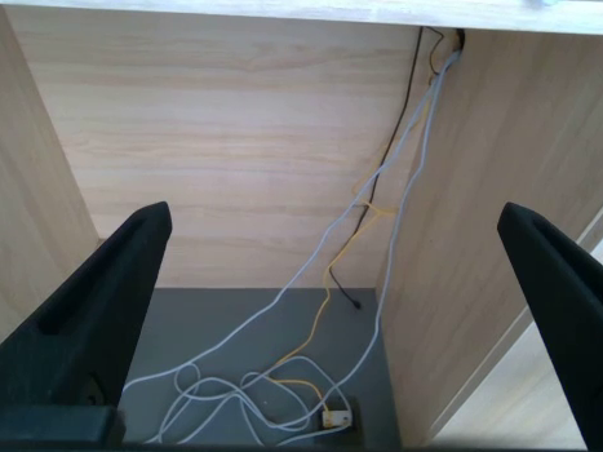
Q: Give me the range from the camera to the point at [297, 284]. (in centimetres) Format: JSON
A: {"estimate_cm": 120.9}
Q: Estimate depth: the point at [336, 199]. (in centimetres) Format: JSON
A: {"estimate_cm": 99.9}
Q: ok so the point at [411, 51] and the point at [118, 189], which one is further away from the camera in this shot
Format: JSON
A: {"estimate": "point at [118, 189]"}
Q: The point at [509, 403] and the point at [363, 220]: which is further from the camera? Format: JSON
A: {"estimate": "point at [363, 220]"}
